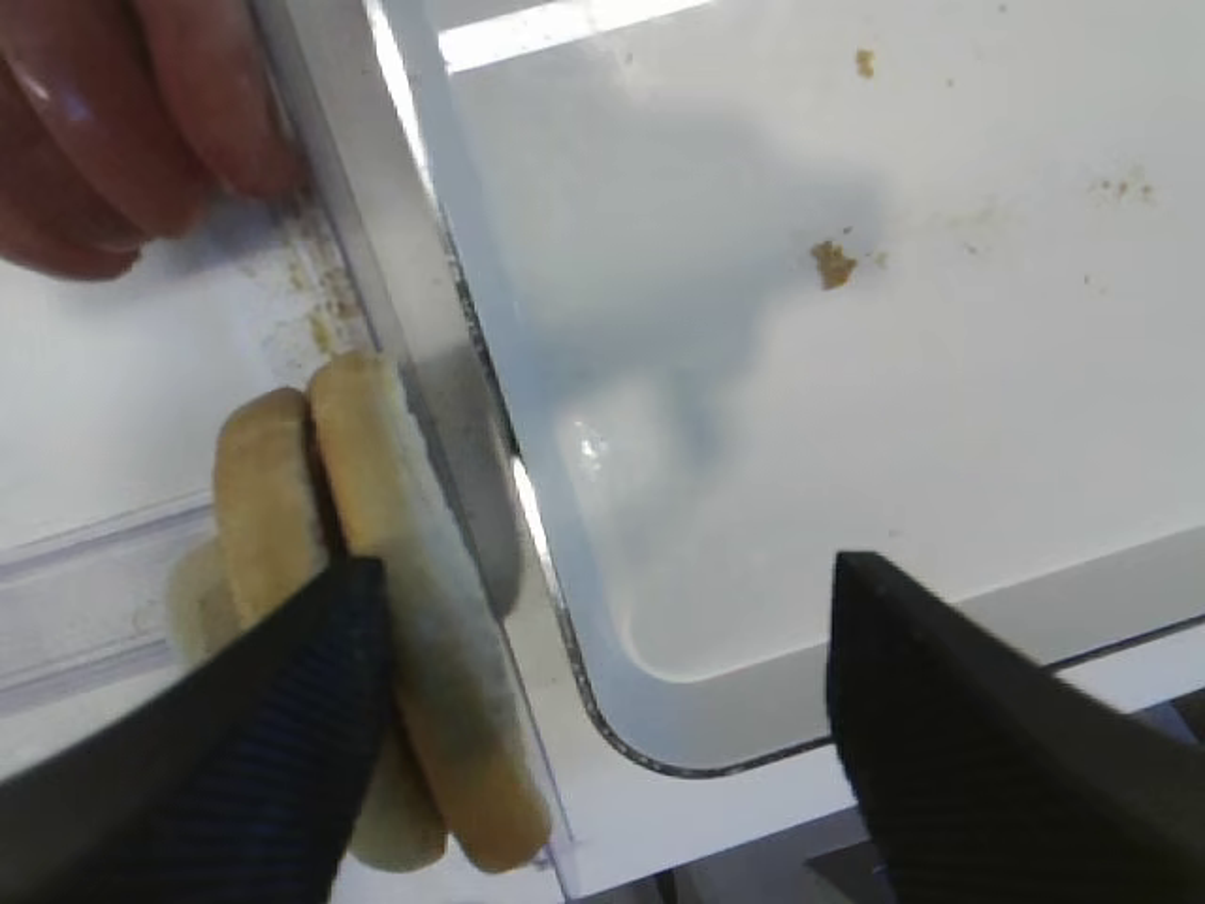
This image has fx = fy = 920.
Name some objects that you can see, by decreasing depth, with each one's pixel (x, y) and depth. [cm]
1. white tray: [761, 290]; 21.4 cm
2. clear plastic container: [119, 398]; 20.4 cm
3. hot dog bun: [202, 616]; 15.5 cm
4. sausage: [25, 243]; 14.9 cm
5. sausage: [38, 181]; 14.2 cm
6. sausage: [80, 64]; 13.4 cm
7. hot dog bun: [268, 507]; 13.3 cm
8. sausage: [206, 55]; 13.1 cm
9. hot dog bun: [454, 697]; 12.9 cm

